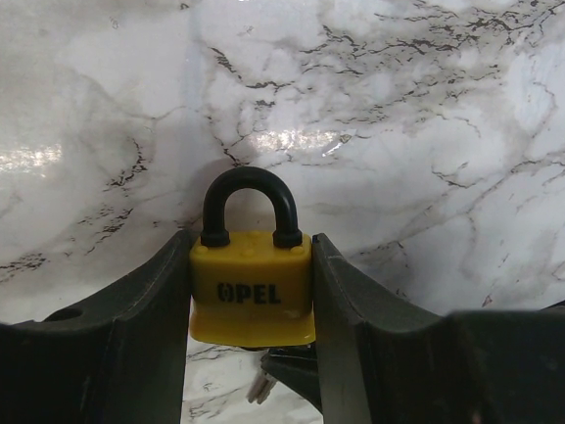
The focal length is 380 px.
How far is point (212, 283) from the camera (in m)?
0.131
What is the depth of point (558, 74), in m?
0.174
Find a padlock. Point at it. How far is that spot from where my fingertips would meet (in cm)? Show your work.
Where the fingertips would meet: at (254, 242), depth ≈ 14.9 cm
Padlock: at (252, 276), depth ≈ 12.9 cm
Ahead = object depth − fingertip depth = 12.9 − 14.9 = -2.0 cm
Right of the fingertips ≈ 0.0 cm
Down from the fingertips ≈ 0.9 cm
Straight-line distance = √(ahead² + right² + down²) = √((-2.0)² + 0.0² + 0.9²) = 2.2 cm
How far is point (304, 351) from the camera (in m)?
0.171
